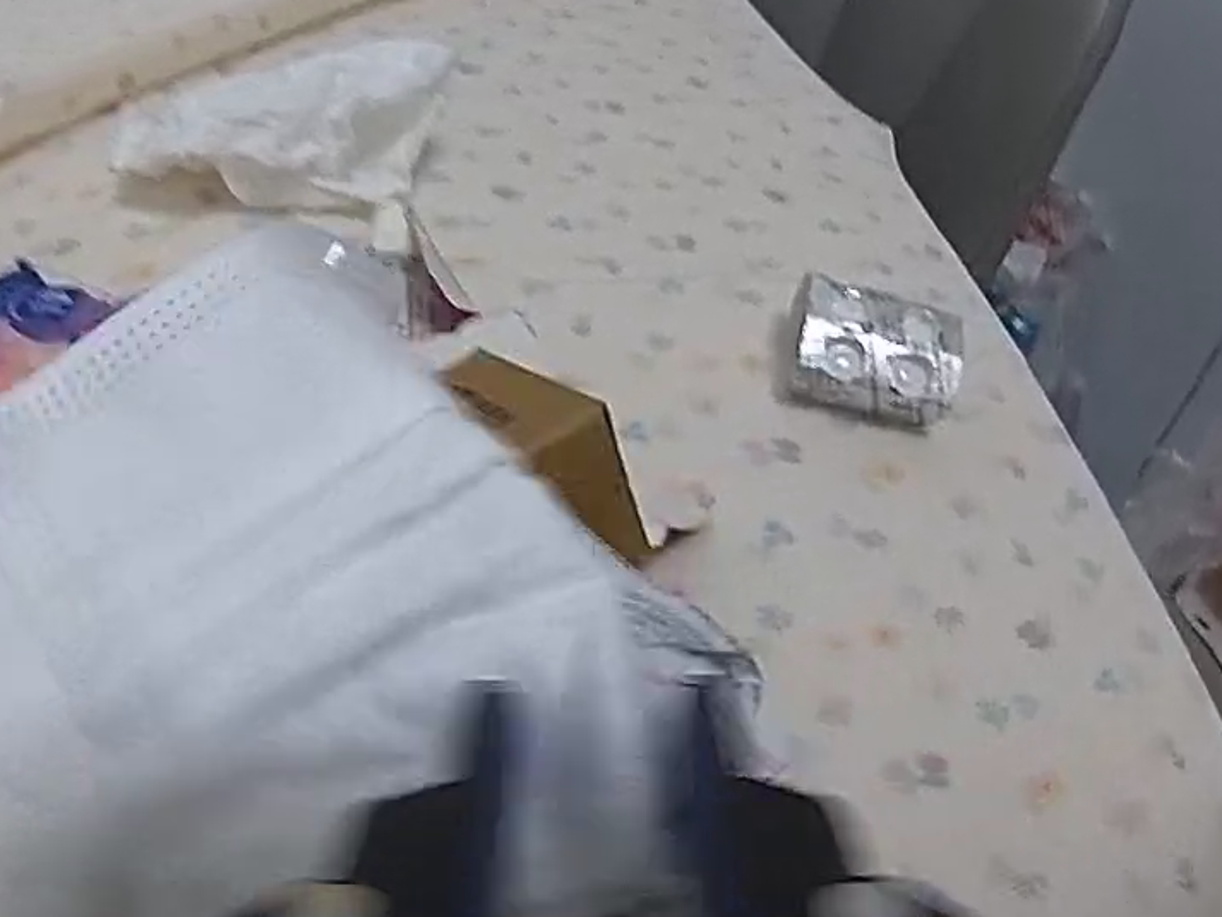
Query: If the image centre were the origin and the x-axis pointed left, would the foil wrapper's x value be negative or positive?
Result: Negative
Query: If an object sitting exactly at the photo's centre swapped places with the foil wrapper, which way would the foil wrapper move, left or right?
Result: Left
